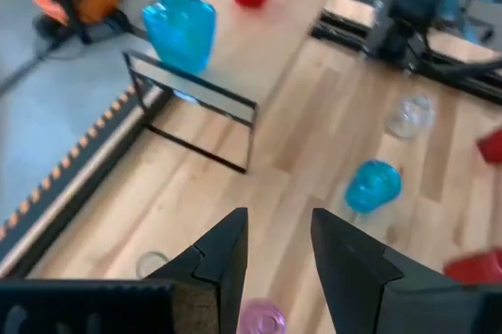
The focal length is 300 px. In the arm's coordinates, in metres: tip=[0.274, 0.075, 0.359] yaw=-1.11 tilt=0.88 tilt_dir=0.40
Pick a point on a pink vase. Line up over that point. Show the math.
Pink vase: pixel (263, 319)
Going straight down, the gripper lands at: (248, 313)
Offset right in the picture ≈ 0.021 m
Offset up in the picture ≈ -0.008 m
Picture right, in the arm's axes = (cos(yaw), sin(yaw)) = (cos(-1.11), sin(-1.11)) = (0.445, -0.896)
Picture up, in the arm's axes = (-sin(yaw), cos(yaw)) = (0.896, 0.445)
Move = offset right * picture right + offset up * picture up = 0.021 * (0.445, -0.896) + (-0.008) * (0.896, 0.445) = (0.002, -0.022) m
Goal = tip + move = (0.274, 0.075) + (0.002, -0.022) = (0.276, 0.053) m
Length of the move = sqrt(0.002^2 + (-0.022)^2) = 0.022 m
Already lined up (within 0.02 m)? 0.022 >= 0.02, so no
